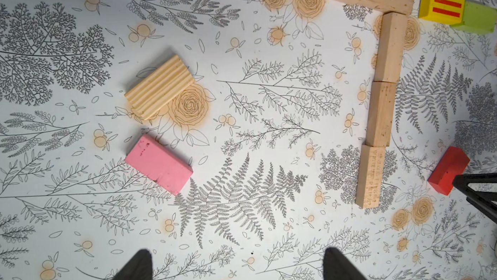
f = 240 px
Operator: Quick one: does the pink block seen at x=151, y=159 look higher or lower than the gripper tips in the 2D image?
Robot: Higher.
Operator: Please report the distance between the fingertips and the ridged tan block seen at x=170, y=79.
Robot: About 6.6 inches.
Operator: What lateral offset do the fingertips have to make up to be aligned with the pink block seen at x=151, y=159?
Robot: Left: 3.1 inches.
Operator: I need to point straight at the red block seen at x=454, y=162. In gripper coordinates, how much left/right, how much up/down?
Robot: Right: 12.4 inches, down: 4.4 inches.
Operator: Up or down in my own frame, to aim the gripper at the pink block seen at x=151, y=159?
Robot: Down.
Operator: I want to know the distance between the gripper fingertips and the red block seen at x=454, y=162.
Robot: About 15.7 inches.
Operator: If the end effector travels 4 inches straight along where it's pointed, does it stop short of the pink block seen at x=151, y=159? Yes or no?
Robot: Yes.
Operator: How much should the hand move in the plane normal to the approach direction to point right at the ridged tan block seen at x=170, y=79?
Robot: Left: 2.4 inches, up: 0.8 inches.
